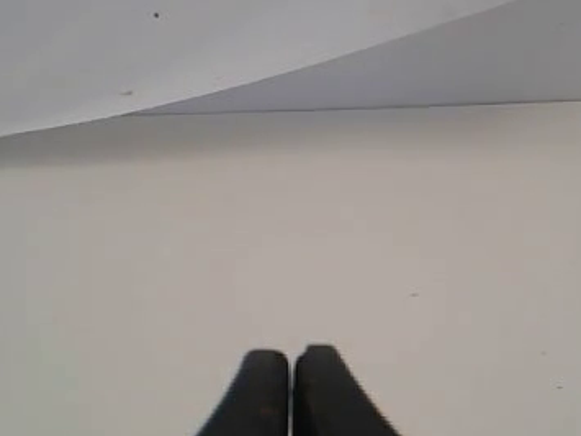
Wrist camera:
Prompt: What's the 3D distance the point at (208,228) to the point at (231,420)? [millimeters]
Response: Roughly 424 millimeters

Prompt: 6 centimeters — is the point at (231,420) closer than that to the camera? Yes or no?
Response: No

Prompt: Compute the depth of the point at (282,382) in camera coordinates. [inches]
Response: Roughly 4.5 inches

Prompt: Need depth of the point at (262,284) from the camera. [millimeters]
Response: Roughly 466 millimeters

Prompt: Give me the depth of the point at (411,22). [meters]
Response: Roughly 0.588 meters

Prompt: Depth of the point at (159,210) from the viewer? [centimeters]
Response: Roughly 54.3 centimeters

